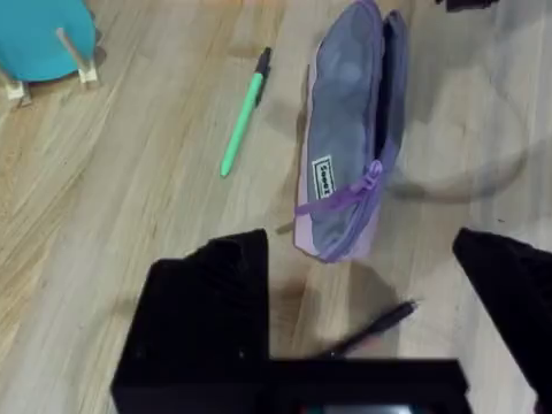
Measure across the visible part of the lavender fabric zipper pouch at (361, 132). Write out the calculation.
Physical size: about 8.3 cm
Edge pixels: (307, 127), (402, 136)
Size in pixels = sqrt((402 - 307)^2 + (136 - 127)^2) = 95 px
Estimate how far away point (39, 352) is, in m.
0.350
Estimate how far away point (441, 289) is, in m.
0.384
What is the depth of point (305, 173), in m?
0.358
